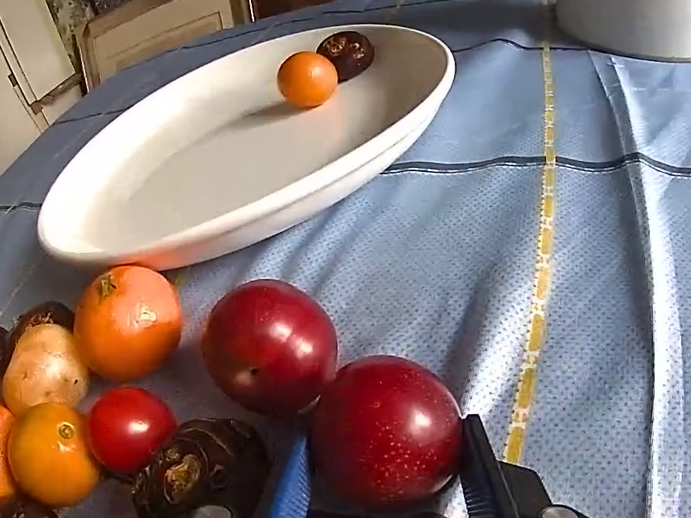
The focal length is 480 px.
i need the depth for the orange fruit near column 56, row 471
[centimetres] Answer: Roughly 12.1 centimetres.
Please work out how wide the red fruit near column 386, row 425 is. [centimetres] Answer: Just about 3.6 centimetres.
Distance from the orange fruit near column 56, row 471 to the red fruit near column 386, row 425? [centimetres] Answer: They're about 11.2 centimetres apart.
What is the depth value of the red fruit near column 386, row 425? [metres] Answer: It's 0.104 metres away.
